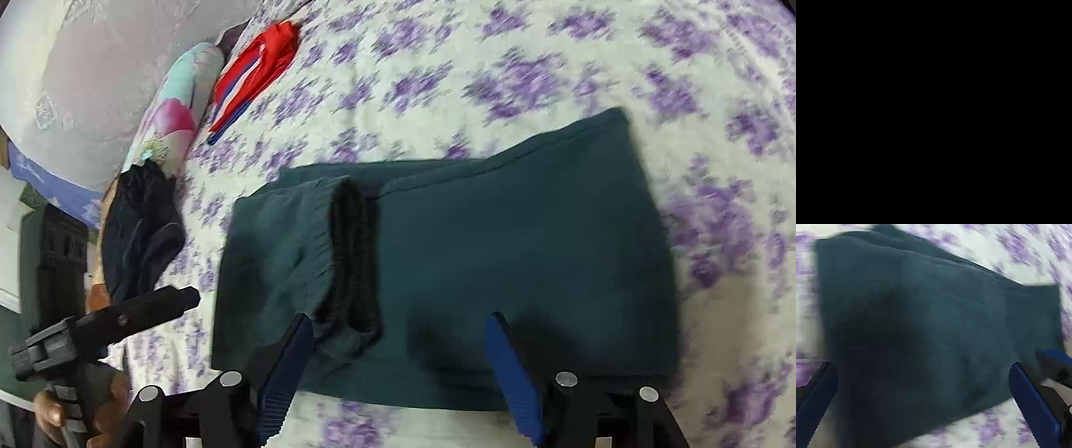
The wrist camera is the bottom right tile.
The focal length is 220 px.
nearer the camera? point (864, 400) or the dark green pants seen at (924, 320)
point (864, 400)
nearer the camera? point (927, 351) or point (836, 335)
point (836, 335)
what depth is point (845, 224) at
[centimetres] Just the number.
17.0
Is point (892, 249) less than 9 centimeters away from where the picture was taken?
No.
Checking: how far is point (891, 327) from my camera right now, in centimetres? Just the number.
17.1
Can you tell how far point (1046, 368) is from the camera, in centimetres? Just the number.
17.6
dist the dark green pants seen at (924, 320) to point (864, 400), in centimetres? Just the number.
8.0
